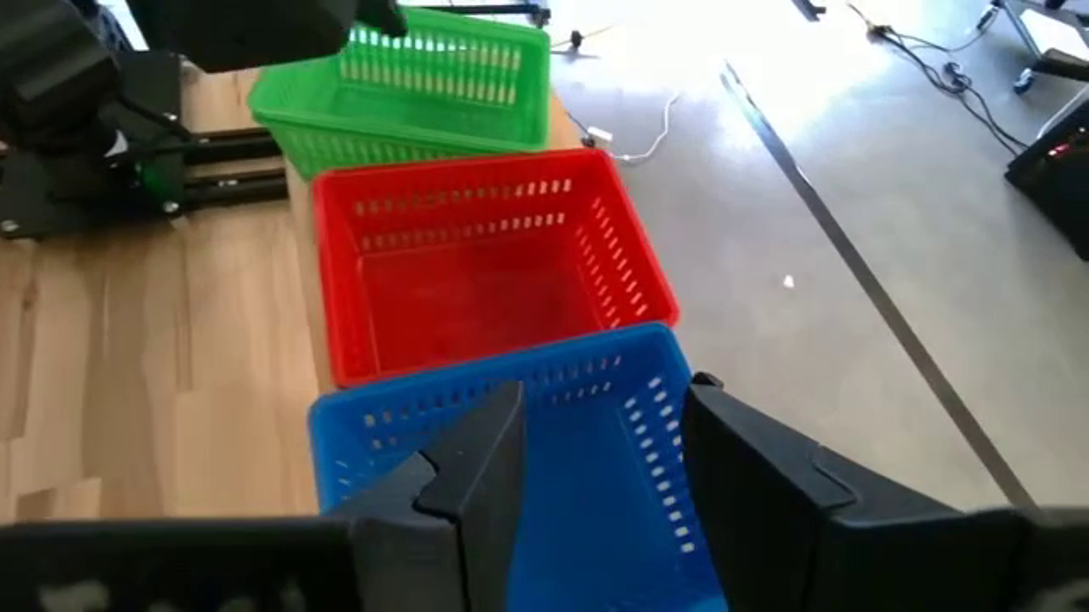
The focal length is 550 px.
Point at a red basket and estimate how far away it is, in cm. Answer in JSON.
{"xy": [485, 252], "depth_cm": 34.1}
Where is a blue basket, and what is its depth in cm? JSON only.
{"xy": [610, 549], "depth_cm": 25.5}
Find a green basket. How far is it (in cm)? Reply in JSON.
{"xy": [433, 94], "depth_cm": 43.8}
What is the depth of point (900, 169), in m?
2.201
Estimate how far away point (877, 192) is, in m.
2.095
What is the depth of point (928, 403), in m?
1.616
